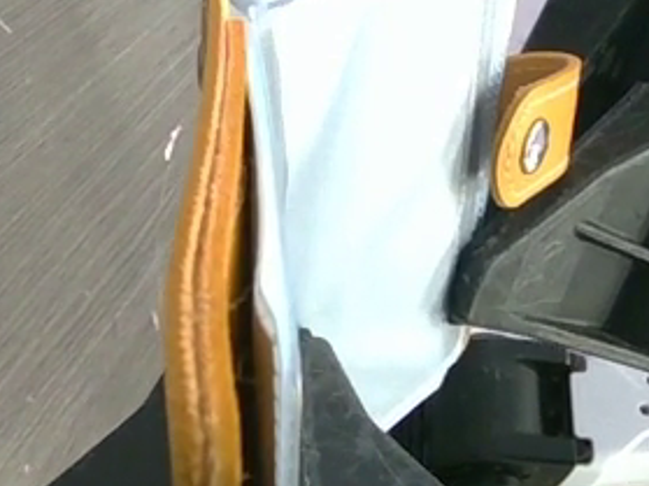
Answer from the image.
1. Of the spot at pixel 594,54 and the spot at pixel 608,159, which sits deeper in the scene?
the spot at pixel 594,54
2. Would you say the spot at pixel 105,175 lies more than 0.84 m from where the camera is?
no
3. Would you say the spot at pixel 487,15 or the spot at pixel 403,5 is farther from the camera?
the spot at pixel 487,15
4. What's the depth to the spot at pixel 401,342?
0.174 m
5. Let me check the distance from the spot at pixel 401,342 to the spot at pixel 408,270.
0.014 m
